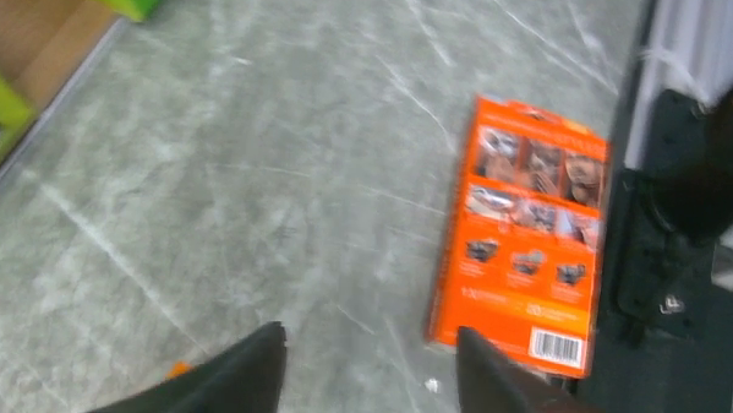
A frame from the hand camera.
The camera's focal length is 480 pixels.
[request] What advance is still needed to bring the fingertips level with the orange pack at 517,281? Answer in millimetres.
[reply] Estimated 115 mm.
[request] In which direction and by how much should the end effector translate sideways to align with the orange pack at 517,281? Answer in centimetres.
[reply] Something like 8.7 cm right.
